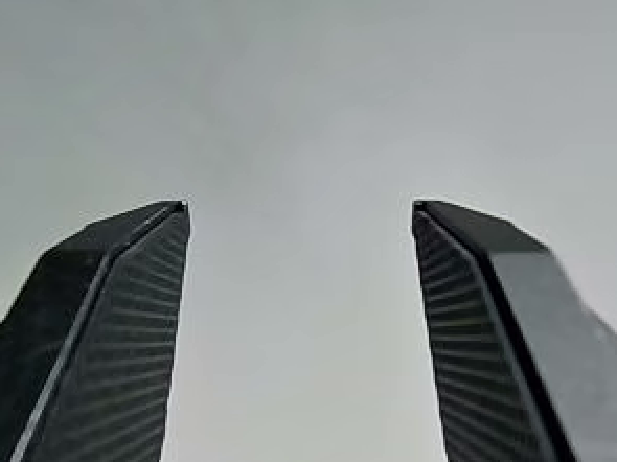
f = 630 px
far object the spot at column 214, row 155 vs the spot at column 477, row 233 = spot at column 214, row 155
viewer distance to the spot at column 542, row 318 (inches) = 2.5
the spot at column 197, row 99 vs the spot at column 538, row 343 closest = spot at column 538, row 343
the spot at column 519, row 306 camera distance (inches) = 2.6
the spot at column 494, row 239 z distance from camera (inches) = 2.9
